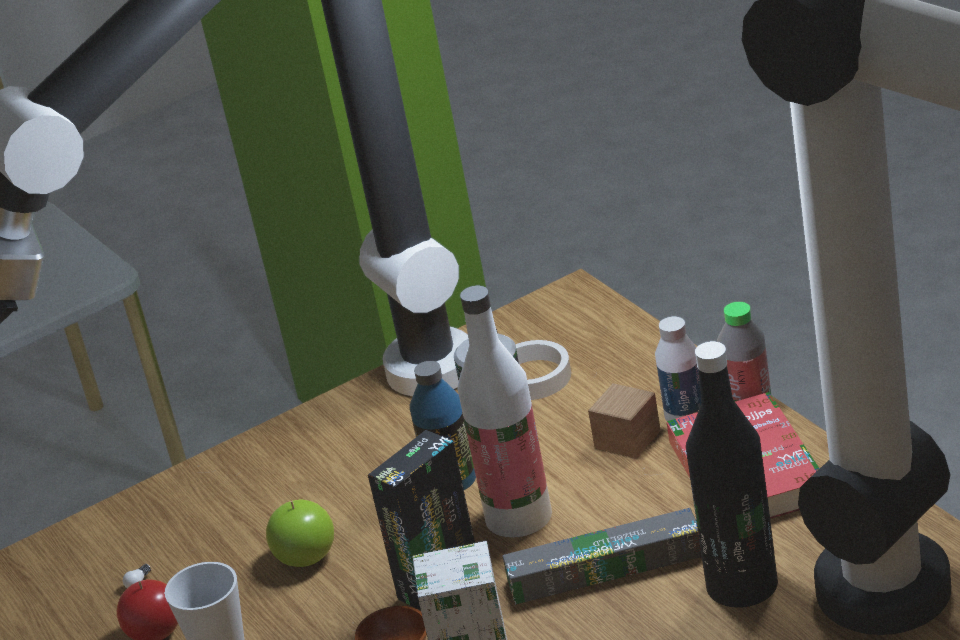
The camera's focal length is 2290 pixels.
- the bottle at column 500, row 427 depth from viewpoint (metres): 2.47
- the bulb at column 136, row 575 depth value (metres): 2.58
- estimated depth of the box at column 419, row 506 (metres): 2.41
